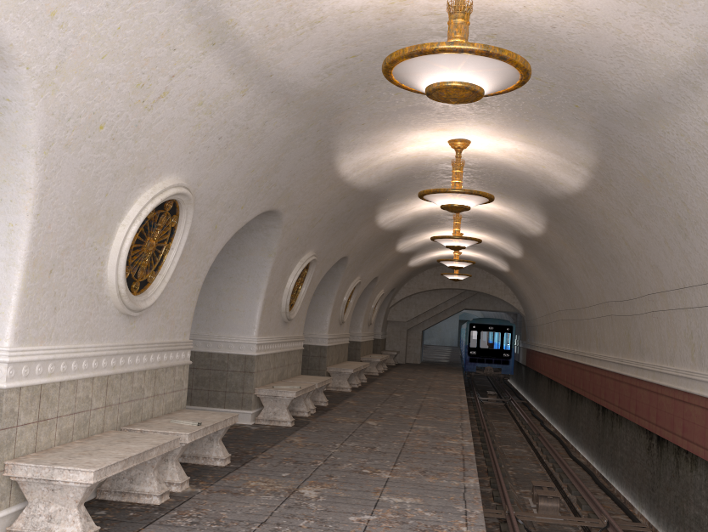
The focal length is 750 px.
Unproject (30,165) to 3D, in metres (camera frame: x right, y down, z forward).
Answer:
(-1.95, -0.61, 4.60)

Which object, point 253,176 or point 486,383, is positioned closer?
point 253,176

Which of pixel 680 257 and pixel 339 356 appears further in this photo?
pixel 339 356

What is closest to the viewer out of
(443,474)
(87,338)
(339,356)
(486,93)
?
(486,93)

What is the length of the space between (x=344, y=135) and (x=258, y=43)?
3076mm

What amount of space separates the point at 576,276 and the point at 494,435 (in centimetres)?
596

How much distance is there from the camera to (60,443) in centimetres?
554

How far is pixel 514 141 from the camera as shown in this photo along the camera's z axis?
9485mm

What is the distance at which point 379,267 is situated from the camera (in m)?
20.2

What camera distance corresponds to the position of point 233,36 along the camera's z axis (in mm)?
5318

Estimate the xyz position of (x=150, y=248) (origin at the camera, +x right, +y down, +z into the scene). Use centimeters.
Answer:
(-174, -15, 649)

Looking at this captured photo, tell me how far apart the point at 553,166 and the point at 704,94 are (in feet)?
14.1

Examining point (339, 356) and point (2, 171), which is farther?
point (339, 356)

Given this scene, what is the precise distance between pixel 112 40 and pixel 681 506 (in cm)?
835

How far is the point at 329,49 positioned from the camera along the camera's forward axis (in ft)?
20.5

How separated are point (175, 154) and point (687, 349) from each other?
6.35m

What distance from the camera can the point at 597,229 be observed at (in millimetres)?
11063

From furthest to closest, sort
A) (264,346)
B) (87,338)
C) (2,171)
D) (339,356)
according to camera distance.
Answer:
(339,356), (264,346), (87,338), (2,171)

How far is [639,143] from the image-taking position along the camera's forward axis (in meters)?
7.23

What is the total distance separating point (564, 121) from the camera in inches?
314

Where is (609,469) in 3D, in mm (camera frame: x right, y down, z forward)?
(4576, 3635, 13313)

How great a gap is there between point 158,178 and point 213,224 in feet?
5.52

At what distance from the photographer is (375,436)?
10.3 meters
